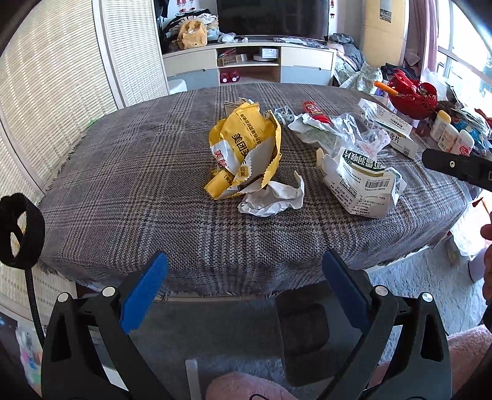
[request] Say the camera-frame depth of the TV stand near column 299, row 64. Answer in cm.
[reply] roughly 120.2 cm
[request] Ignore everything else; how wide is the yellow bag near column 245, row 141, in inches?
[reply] roughly 2.9 in
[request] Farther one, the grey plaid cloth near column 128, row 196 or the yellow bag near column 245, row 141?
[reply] the grey plaid cloth
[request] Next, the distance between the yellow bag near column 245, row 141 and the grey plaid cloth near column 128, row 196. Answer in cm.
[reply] roughly 18.2 cm
